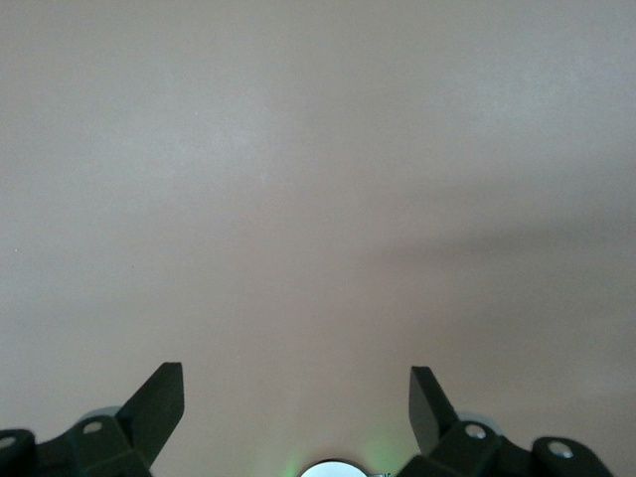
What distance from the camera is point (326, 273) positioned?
2.053 ft

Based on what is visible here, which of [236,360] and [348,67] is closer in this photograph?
[348,67]

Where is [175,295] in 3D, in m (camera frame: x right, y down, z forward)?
(-0.244, 0.088, 0.642)

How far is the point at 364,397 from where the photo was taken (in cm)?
67.1

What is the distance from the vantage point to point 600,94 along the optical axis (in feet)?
1.827

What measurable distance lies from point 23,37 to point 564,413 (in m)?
1.057

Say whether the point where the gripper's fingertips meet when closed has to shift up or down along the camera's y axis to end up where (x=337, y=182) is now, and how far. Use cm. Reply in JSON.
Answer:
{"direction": "up", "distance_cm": 15.5}

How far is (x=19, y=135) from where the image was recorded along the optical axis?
59.6cm

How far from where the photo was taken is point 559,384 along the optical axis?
653 mm

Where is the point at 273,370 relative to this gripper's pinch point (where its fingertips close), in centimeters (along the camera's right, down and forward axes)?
(-7.2, 15.8, 50.1)

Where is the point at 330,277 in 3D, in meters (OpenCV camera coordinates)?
(0.015, 0.057, 0.627)

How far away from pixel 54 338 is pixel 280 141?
522 millimetres

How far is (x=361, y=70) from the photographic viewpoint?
560 mm

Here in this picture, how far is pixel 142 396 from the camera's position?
12.3 cm

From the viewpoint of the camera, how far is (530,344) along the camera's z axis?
64.0 cm

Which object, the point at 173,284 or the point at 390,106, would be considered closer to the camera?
the point at 390,106

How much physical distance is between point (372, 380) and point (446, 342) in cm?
14.2

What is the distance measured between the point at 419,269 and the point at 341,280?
12.7 cm

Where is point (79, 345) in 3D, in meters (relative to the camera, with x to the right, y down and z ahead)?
(-0.421, 0.179, 0.667)

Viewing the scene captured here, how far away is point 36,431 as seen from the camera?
2.315ft

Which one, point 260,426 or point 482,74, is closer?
point 482,74

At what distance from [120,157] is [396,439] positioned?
667 millimetres

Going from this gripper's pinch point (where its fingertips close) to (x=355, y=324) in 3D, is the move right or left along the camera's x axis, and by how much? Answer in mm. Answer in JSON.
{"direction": "right", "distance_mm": 67}

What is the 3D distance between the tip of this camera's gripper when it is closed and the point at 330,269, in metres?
0.461

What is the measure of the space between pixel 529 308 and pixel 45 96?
832 mm
